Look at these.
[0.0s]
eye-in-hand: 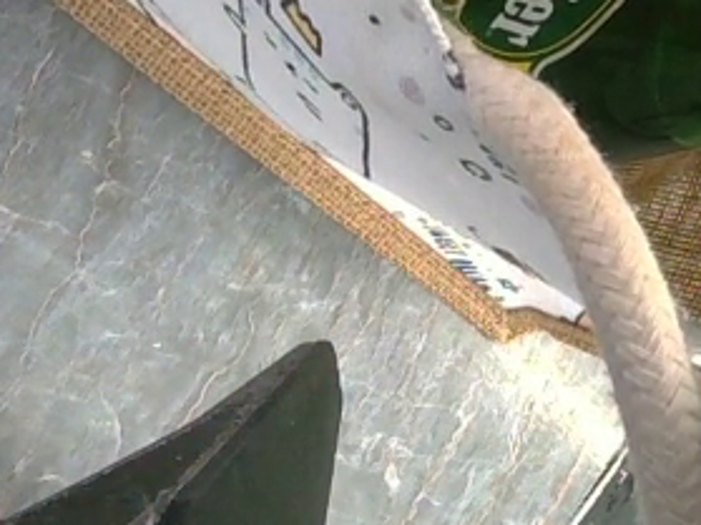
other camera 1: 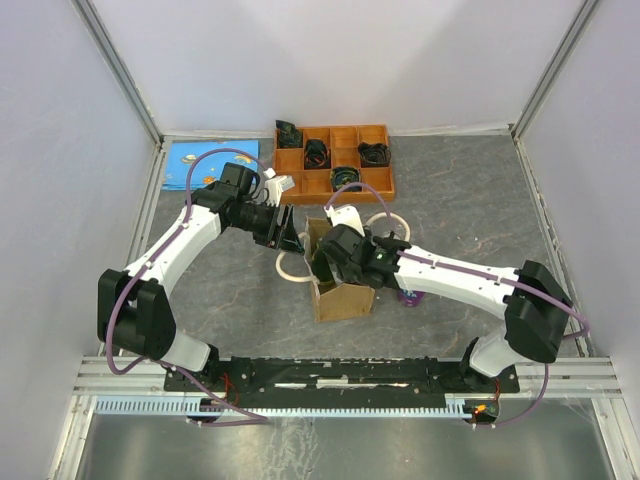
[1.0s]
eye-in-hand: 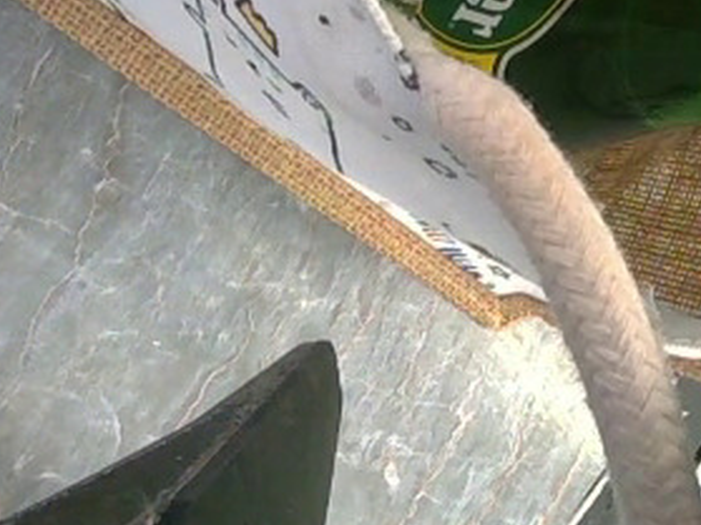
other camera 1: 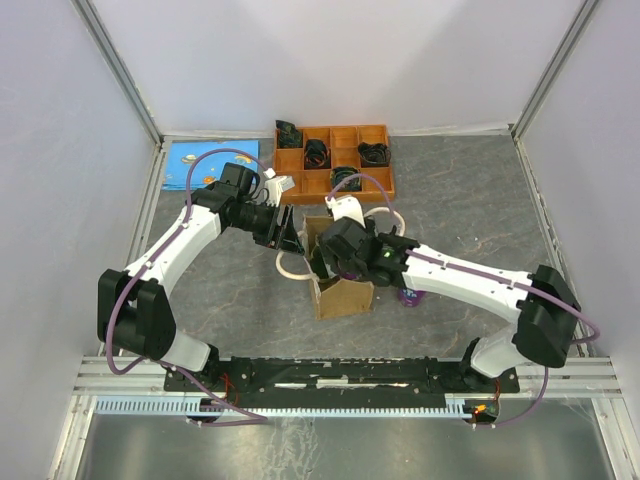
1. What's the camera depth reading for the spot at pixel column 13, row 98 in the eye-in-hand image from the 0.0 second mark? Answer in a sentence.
The spot at pixel column 13, row 98 in the eye-in-hand image from the 0.0 second mark has a depth from the camera of 250 mm.
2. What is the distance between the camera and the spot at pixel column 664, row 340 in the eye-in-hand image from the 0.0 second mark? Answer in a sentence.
The camera depth at the spot at pixel column 664, row 340 in the eye-in-hand image from the 0.0 second mark is 115 mm.
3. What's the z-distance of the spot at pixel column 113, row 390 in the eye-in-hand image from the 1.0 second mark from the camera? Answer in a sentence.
The spot at pixel column 113, row 390 in the eye-in-hand image from the 1.0 second mark lies at roughly 279 mm from the camera.
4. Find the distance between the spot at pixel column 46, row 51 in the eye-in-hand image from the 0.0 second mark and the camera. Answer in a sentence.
The depth of the spot at pixel column 46, row 51 in the eye-in-hand image from the 0.0 second mark is 251 mm.
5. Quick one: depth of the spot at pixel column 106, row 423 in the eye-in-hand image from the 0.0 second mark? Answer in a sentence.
The spot at pixel column 106, row 423 in the eye-in-hand image from the 0.0 second mark is at a depth of 280 mm.
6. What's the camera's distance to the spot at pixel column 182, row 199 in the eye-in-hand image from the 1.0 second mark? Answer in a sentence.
Relative to the camera, the spot at pixel column 182, row 199 in the eye-in-hand image from the 1.0 second mark sits at a depth of 275 mm.
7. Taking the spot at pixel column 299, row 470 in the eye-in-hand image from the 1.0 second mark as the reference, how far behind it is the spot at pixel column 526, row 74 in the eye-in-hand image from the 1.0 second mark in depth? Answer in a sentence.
The depth of the spot at pixel column 526, row 74 in the eye-in-hand image from the 1.0 second mark exceeds that of the spot at pixel column 299, row 470 in the eye-in-hand image from the 1.0 second mark by 43 mm.
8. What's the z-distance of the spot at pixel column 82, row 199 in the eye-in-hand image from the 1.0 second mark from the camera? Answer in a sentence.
The estimated depth of the spot at pixel column 82, row 199 in the eye-in-hand image from the 1.0 second mark from the camera is 263 mm.
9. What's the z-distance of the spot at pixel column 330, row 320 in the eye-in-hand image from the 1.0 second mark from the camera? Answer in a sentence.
The spot at pixel column 330, row 320 in the eye-in-hand image from the 1.0 second mark is at a depth of 305 mm.
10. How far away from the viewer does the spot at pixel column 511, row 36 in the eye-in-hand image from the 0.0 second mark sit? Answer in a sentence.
The distance from the camera to the spot at pixel column 511, row 36 in the eye-in-hand image from the 0.0 second mark is 169 mm.
